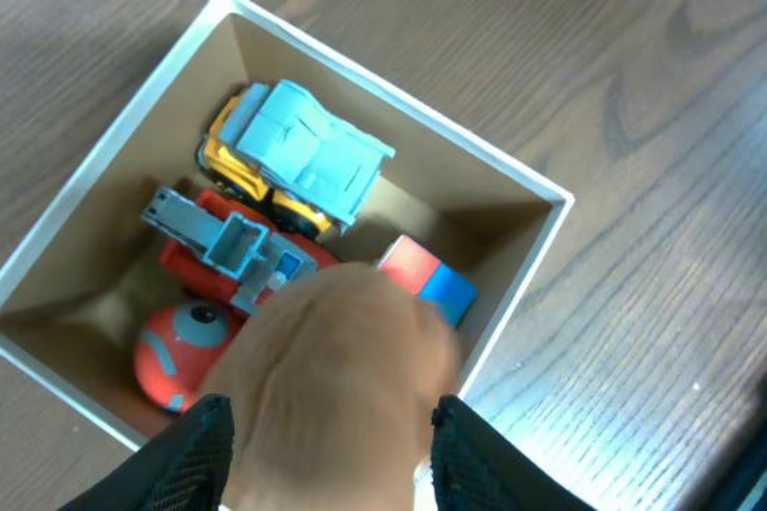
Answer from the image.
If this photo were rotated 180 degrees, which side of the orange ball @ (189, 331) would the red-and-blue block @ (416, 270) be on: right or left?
left
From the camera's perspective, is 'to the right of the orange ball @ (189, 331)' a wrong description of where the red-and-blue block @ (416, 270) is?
no
